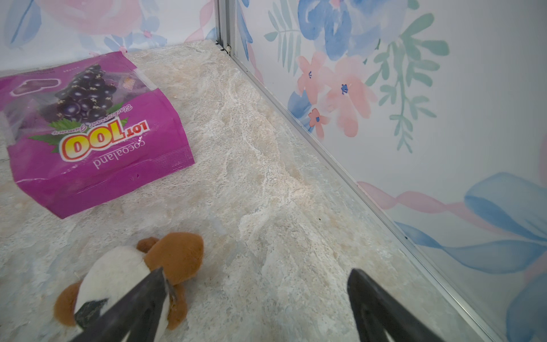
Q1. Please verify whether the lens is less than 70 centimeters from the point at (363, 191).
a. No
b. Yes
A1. b. Yes

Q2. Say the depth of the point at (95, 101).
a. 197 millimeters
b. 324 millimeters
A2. a. 197 millimeters

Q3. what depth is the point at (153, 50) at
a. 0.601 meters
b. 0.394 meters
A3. b. 0.394 meters

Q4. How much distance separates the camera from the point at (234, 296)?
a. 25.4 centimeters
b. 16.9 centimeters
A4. b. 16.9 centimeters

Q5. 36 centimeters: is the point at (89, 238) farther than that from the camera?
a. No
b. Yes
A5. a. No

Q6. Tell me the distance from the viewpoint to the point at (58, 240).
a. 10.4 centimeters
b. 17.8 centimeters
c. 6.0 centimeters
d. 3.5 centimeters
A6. b. 17.8 centimeters

